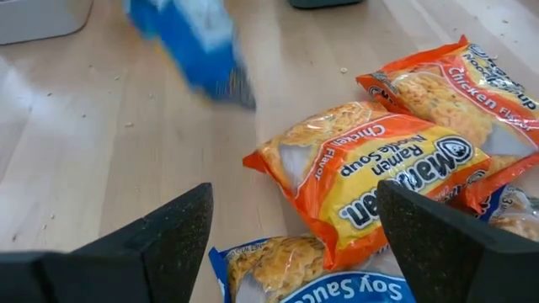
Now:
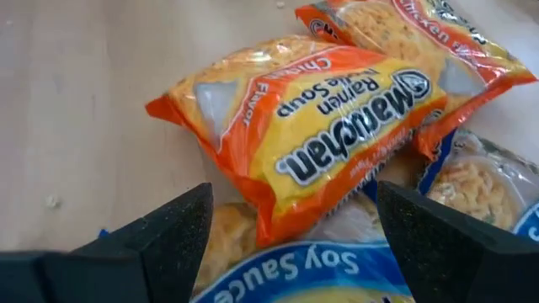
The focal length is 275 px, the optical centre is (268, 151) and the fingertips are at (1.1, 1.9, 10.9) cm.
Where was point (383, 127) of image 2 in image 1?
[427, 185]
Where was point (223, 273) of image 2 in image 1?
[298, 288]
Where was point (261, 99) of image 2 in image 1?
[329, 161]
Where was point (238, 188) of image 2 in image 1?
[310, 226]
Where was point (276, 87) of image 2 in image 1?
[340, 152]
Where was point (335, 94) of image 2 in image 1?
[386, 159]
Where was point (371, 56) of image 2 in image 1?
[419, 124]
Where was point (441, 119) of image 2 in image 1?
[488, 177]
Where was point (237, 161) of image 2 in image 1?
[310, 206]
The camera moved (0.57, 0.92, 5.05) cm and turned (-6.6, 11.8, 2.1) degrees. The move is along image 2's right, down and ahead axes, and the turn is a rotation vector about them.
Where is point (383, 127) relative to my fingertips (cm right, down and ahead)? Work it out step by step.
Same point in image 1: (427, 185)
Lens distortion: small
Corrected for the turn = (427, 185) rotated by (6.6, -11.8, -2.1) degrees = (358, 147)
Parallax in x = 358 - 383 = -25 px
Pixels from centre = 358 - 268 = 90 px
Depth = (focal length · move right - pixels from centre · move ahead) / parallax = (275 · 0.57 - 90 · 5.05) / (-25) = (156.75 - 454.5) / (-25) = -297.75 / (-25) = 11.9 cm
Right of the camera = (x - centre x) · depth / focal length = (383 - 268) · 11.9 / 275 = 5.0 cm
Down from the camera = (y - centre y) · depth / focal length = (127 - 151) · 11.9 / 275 = -1.0 cm
Offset = (right, down, depth) - fingertips = (5.0, -1.0, 11.9) - (1.1, 1.9, 10.9) = (3.9, -2.9, 1.0) cm
Between the fingers? no
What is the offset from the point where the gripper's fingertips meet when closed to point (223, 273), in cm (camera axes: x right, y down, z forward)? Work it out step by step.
Same point in image 1: (298, 288)
Lens distortion: small
Corrected for the turn = (298, 288) rotated by (6.6, -11.8, -2.1) degrees = (245, 250)
Parallax in y = 250 - 273 = -23 px
Pixels from centre = 250 - 151 = 99 px
Depth = (focal length · move down - pixels from centre · move ahead) / parallax = (275 · 0.92 - 99 · 5.05) / (-23) = (253 - 499.95) / (-23) = -246.95 / (-23) = 10.7 cm
Right of the camera = (x - centre x) · depth / focal length = (223 - 268) · 10.7 / 275 = -1.8 cm
Down from the camera = (y - centre y) · depth / focal length = (273 - 151) · 10.7 / 275 = 4.7 cm
Offset = (right, down, depth) - fingertips = (-1.8, 4.7, 10.7) - (1.1, 1.9, 10.9) = (-2.9, 2.8, -0.2) cm
Between the fingers? no
